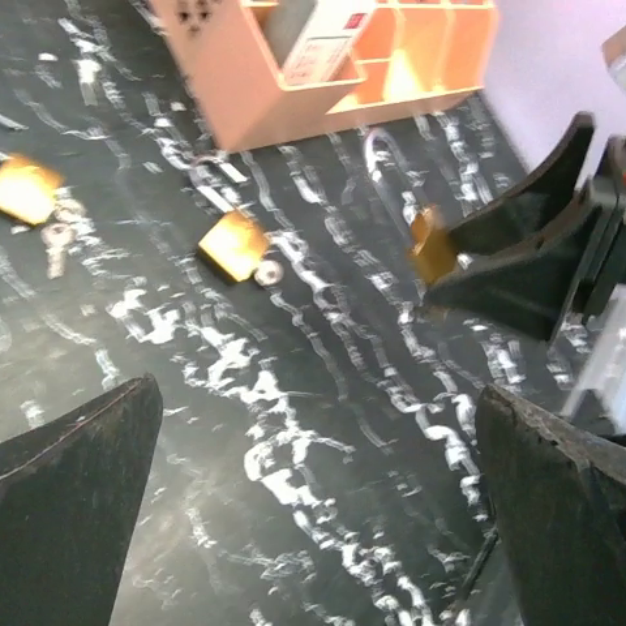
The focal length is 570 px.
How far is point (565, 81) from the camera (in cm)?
66.0
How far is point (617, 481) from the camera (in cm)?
7.9
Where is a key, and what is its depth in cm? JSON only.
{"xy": [56, 234], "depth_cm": 34.3}
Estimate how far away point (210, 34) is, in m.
0.399
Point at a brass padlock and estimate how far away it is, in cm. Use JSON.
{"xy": [433, 254], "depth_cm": 36.4}
